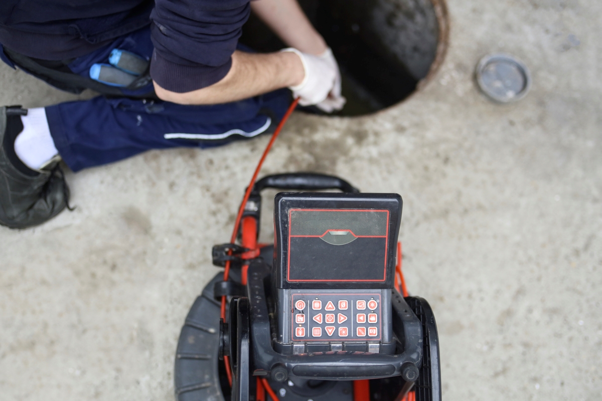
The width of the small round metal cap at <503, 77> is one hundred four millimetres.
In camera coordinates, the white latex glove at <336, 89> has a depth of one thousand one hundred twenty-one millimetres.
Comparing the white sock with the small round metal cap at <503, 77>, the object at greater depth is the small round metal cap.
